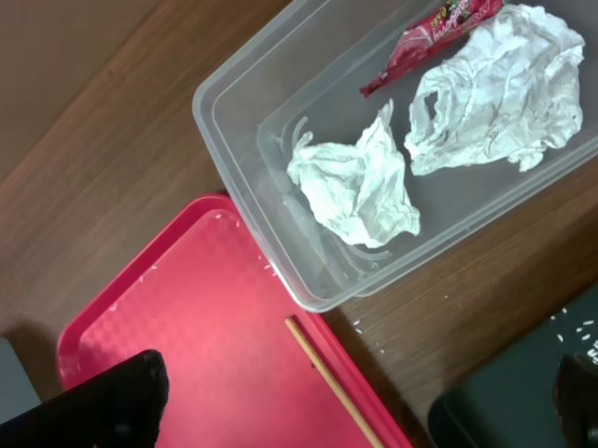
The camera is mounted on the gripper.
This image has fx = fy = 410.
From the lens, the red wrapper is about 0.317m away.
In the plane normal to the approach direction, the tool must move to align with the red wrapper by 0.052m to the right and 0.073m up.
